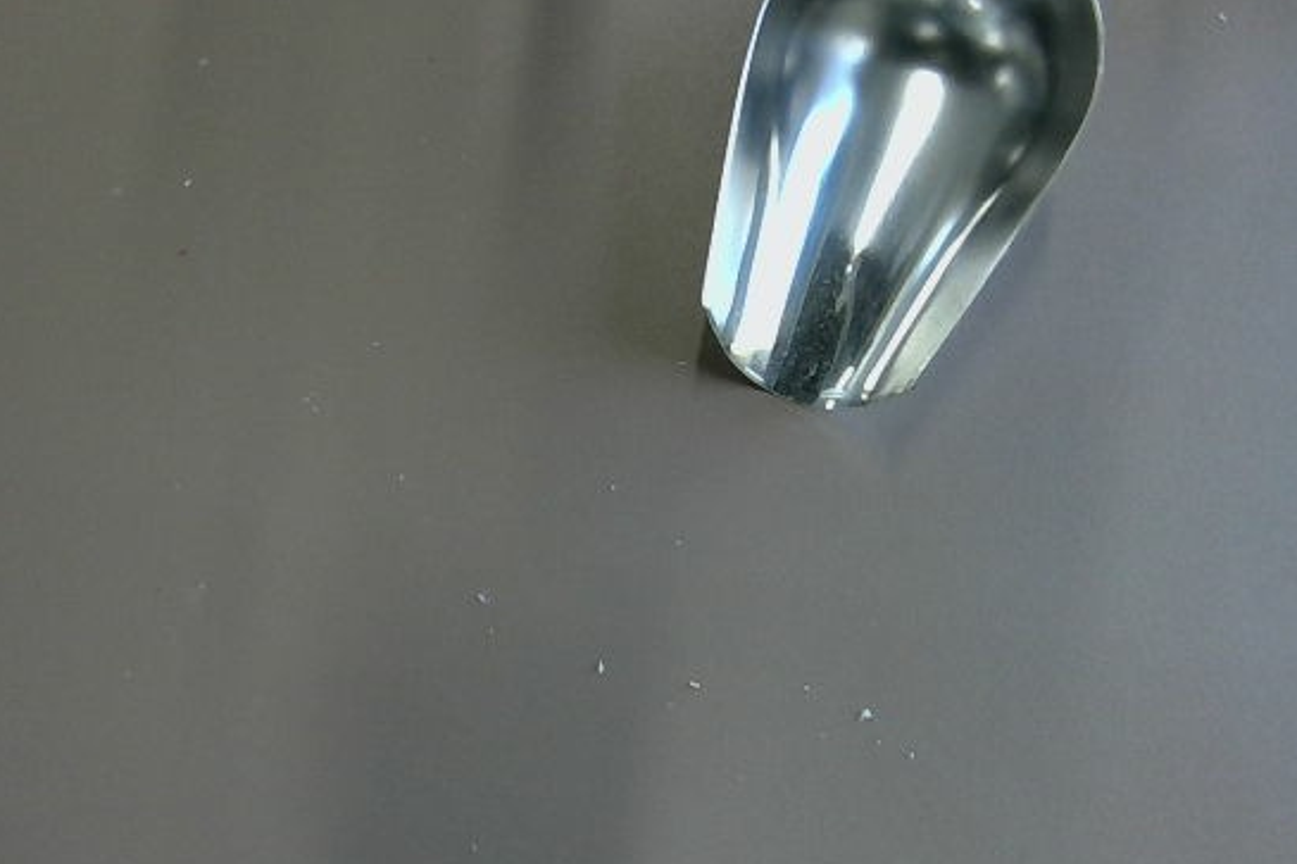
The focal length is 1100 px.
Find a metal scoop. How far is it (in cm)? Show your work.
Position in the image: (926, 51)
Edge pixels: (744, 74), (1027, 215)
Apparent size = √((1027 - 744)² + (215 - 74)²) = 316 px
True size ≈ 9.1 cm
Depth = focal length · true size / apparent size = 1100 · 9.1 / 316 = 31.7 cm
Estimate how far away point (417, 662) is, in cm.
34.0
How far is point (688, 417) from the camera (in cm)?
34.3
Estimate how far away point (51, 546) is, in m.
0.353
